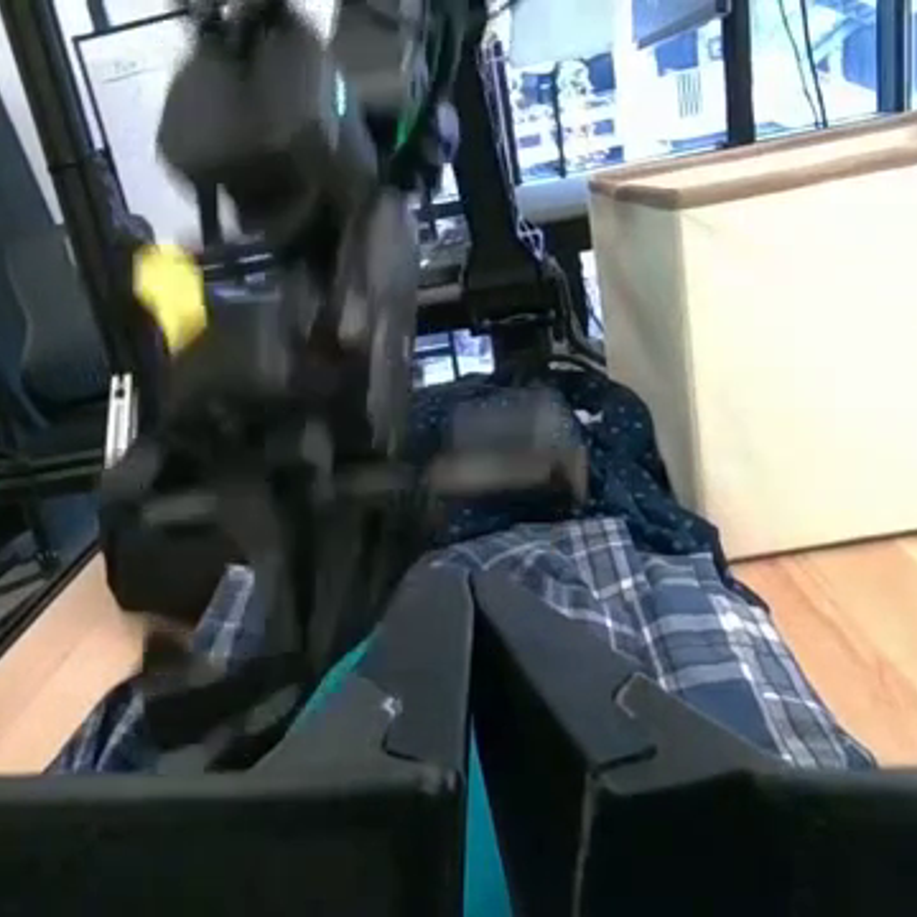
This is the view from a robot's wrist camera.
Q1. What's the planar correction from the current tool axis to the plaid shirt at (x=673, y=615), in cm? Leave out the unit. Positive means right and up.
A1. [7.5, -8.3]

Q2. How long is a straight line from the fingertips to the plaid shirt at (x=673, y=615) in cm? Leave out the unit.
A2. 17.4

